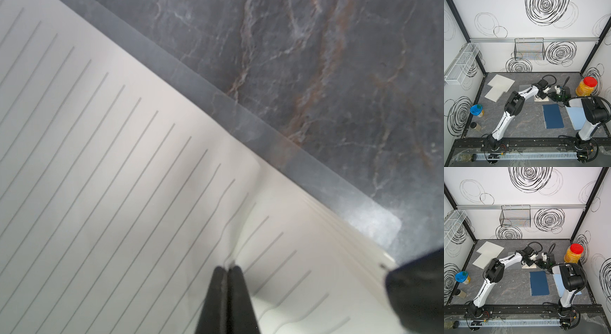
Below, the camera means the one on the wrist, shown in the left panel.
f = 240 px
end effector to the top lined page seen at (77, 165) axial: 20 mm
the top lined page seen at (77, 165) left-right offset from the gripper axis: 63 mm to the left
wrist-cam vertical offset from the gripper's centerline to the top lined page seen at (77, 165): 35 mm up
